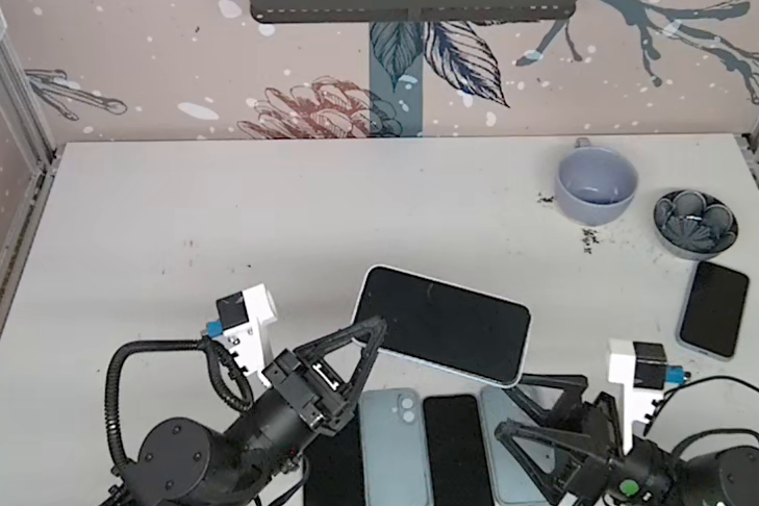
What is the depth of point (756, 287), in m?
1.081
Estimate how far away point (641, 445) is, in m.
0.665
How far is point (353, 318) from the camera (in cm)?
65.8
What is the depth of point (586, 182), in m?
1.147
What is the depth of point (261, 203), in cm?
117.6
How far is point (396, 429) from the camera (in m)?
0.924
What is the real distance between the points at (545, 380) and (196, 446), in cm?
33.1
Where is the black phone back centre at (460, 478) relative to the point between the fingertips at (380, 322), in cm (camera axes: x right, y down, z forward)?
9.8, 21.6, 22.6
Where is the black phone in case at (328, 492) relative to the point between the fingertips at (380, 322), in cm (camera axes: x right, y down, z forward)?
-5.6, 22.8, 21.3
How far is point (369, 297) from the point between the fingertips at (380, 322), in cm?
2.4
